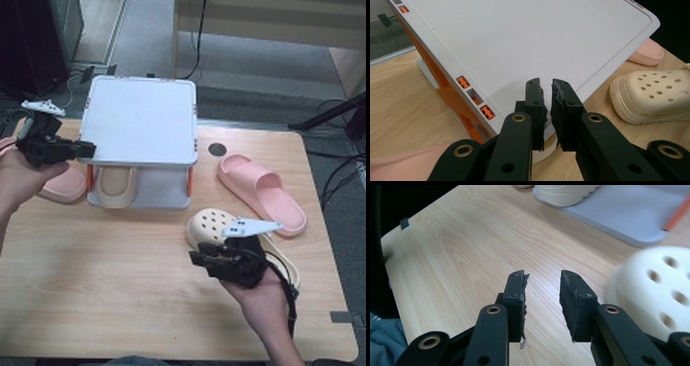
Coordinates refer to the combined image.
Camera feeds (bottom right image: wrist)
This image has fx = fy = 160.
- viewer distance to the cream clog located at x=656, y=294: 12.1 cm
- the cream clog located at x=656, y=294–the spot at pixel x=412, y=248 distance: 42.1 cm
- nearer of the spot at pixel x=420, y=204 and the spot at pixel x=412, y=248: The spot at pixel x=412, y=248
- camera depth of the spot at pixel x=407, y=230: 39.4 cm
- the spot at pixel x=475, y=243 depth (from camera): 30.3 cm
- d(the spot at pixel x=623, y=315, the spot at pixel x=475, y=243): 28.3 cm
